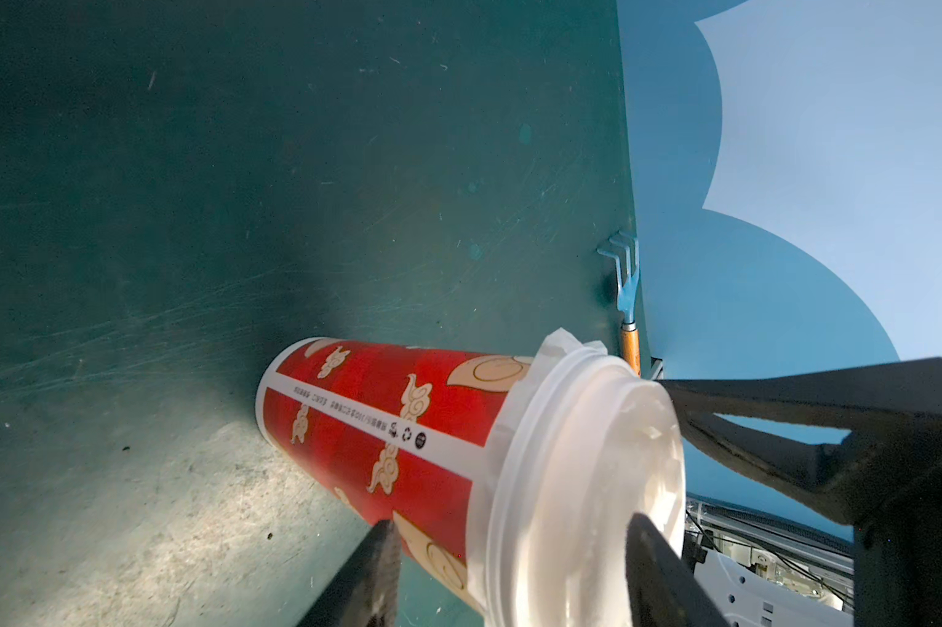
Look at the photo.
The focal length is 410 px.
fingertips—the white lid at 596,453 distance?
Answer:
About 1.0 in.
